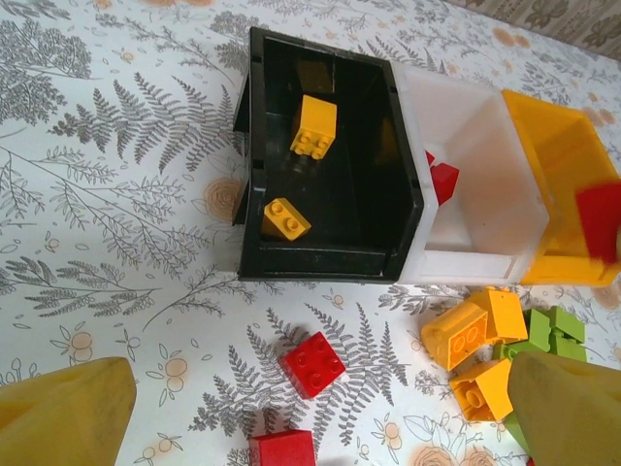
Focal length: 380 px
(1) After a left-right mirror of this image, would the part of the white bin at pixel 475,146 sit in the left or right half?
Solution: left
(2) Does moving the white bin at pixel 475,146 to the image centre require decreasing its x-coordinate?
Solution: yes
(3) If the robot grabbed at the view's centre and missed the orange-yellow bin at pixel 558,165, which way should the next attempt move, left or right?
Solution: right
